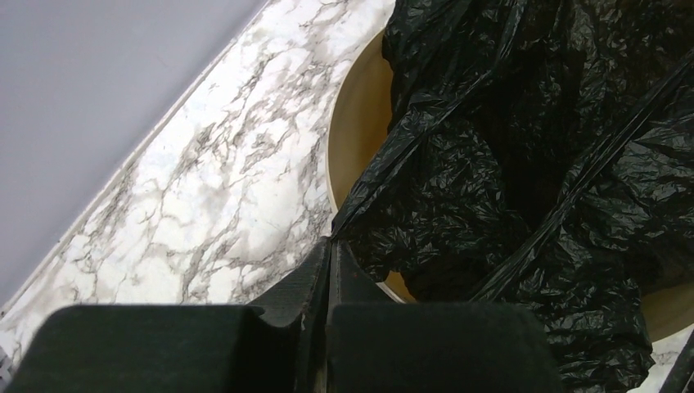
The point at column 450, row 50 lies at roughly 18.2 centimeters from the camera.
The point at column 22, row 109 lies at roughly 41.8 centimeters from the camera.
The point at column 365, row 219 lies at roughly 14.7 centimeters from the camera.
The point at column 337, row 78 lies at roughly 52.4 centimeters from the camera.
